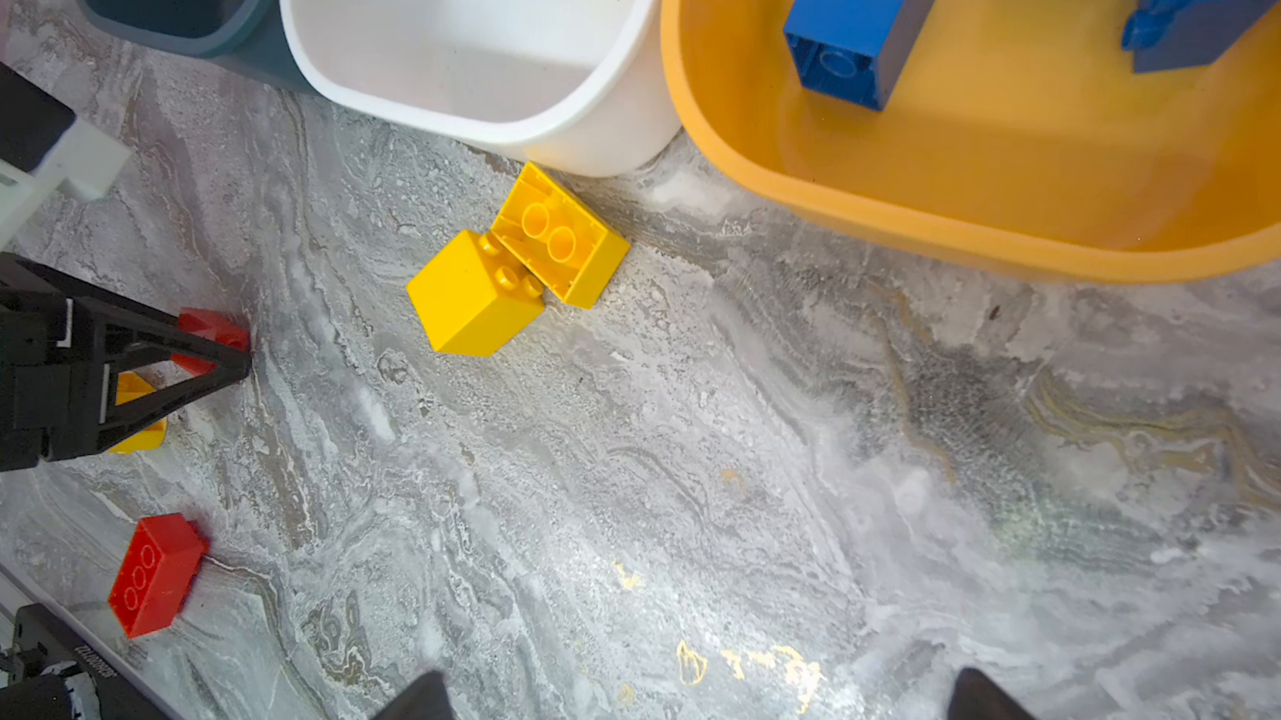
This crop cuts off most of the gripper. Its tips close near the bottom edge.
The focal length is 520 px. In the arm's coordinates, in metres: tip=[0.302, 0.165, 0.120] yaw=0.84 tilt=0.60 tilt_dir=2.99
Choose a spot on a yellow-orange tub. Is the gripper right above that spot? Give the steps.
Yellow-orange tub: pixel (1032, 161)
Going straight down, the gripper lands at: (791, 554)
Offset right in the picture ≈ 0.078 m
Offset up in the picture ≈ 0.124 m
Picture right, in the arm's axes = (cos(yaw), sin(yaw)) = (cos(0.84), sin(0.84)) = (0.667, 0.745)
Picture up, in the arm's axes = (-sin(yaw), cos(yaw)) = (-0.745, 0.667)
Move = offset right × picture right + offset up × picture up = 0.078 × (0.667, 0.745) + 0.124 × (-0.745, 0.667) = (-0.040, 0.141) m
Target = tip + move = (0.302, 0.165) + (-0.040, 0.141) = (0.262, 0.306) m
Distance to move = √((-0.040)² + 0.141²) = 0.147 m
Lined up (within 0.02 m)? 0.147 ≥ 0.02, so no
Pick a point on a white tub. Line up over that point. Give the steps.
White tub: pixel (504, 53)
Going straight down, the gripper lands at: (791, 554)
Offset right in the picture ≈ -0.127 m
Offset up in the picture ≈ 0.203 m
Picture right, in the arm's axes = (cos(yaw), sin(yaw)) = (cos(0.84), sin(0.84)) = (0.667, 0.745)
Picture up, in the arm's axes = (-sin(yaw), cos(yaw)) = (-0.745, 0.667)
Move = offset right × picture right + offset up × picture up = -0.127 × (0.667, 0.745) + 0.203 × (-0.745, 0.667) = (-0.236, 0.041) m
Target = tip + move = (0.302, 0.165) + (-0.236, 0.041) = (0.066, 0.206) m
Distance to move = √((-0.236)² + 0.041²) = 0.240 m
Lined up already (within 0.02 m)? 0.240 ≥ 0.02, so no
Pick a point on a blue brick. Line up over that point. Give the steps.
Blue brick: pixel (863, 4)
Going straight down, the gripper lands at: (791, 554)
Offset right in the picture ≈ 0.029 m
Offset up in the picture ≈ 0.161 m
Picture right, in the arm's axes = (cos(yaw), sin(yaw)) = (cos(0.84), sin(0.84)) = (0.667, 0.745)
Picture up, in the arm's axes = (-sin(yaw), cos(yaw)) = (-0.745, 0.667)
Move = offset right × picture right + offset up × picture up = 0.029 × (0.667, 0.745) + 0.161 × (-0.745, 0.667) = (-0.101, 0.129) m
Target = tip + move = (0.302, 0.165) + (-0.101, 0.129) = (0.201, 0.294) m
Distance to move = √((-0.101)² + 0.129²) = 0.164 m
Lined up already (within 0.02 m)? 0.164 ≥ 0.02, so no
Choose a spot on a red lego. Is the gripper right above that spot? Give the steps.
Red lego: pixel (161, 562)
Going straight down, the gripper lands at: (791, 554)
Offset right in the picture ≈ -0.361 m
Offset up in the picture ≈ -0.029 m
Picture right, in the arm's axes = (cos(yaw), sin(yaw)) = (cos(0.84), sin(0.84)) = (0.667, 0.745)
Picture up, in the arm's axes = (-sin(yaw), cos(yaw)) = (-0.745, 0.667)
Move = offset right × picture right + offset up × picture up = -0.361 × (0.667, 0.745) + (-0.029) × (-0.745, 0.667) = (-0.219, -0.288) m
Target = tip + move = (0.302, 0.165) + (-0.219, -0.288) = (0.083, -0.123) m
Distance to move = √((-0.219)² + (-0.288)²) = 0.362 m
Lined up (within 0.02 m)? 0.362 ≥ 0.02, so no
